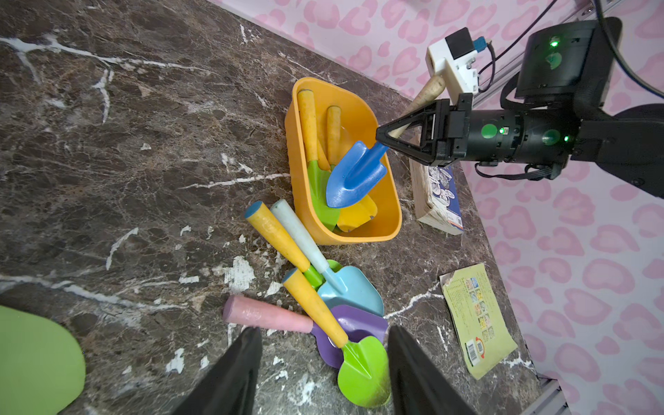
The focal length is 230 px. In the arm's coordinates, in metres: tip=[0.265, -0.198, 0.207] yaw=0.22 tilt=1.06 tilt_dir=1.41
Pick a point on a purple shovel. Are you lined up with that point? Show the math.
Purple shovel: pixel (247, 312)
Where the gripper would land, going straight down: (220, 336)
Error right in the image ≈ 0.018 m
Error up in the image ≈ 0.021 m
Image right, in the arm's axes = (cos(yaw), sin(yaw)) = (cos(0.22), sin(0.22)) = (0.976, 0.218)
Image up, in the arm's axes = (-sin(yaw), cos(yaw)) = (-0.218, 0.976)
Move = error right × image right + error up × image up = 0.018 × (0.976, 0.218) + 0.021 × (-0.218, 0.976) = (0.013, 0.024) m
Target = tip + move = (0.265, -0.198) + (0.013, 0.024) = (0.278, -0.174) m
Distance to move = √(0.013² + 0.024²) = 0.027 m
Lined up (within 0.02 m)? 0.027 ≥ 0.02, so no
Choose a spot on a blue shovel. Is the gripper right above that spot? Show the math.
Blue shovel: pixel (347, 288)
Where the gripper would land, going straight down: (220, 336)
Error right in the image ≈ 0.146 m
Error up in the image ≈ 0.052 m
Image right, in the arm's axes = (cos(yaw), sin(yaw)) = (cos(0.22), sin(0.22)) = (0.976, 0.218)
Image up, in the arm's axes = (-sin(yaw), cos(yaw)) = (-0.218, 0.976)
Move = error right × image right + error up × image up = 0.146 × (0.976, 0.218) + 0.052 × (-0.218, 0.976) = (0.131, 0.083) m
Target = tip + move = (0.265, -0.198) + (0.131, 0.083) = (0.396, -0.115) m
Distance to move = √(0.131² + 0.083²) = 0.155 m
Lined up (within 0.02 m)? 0.155 ≥ 0.02, so no
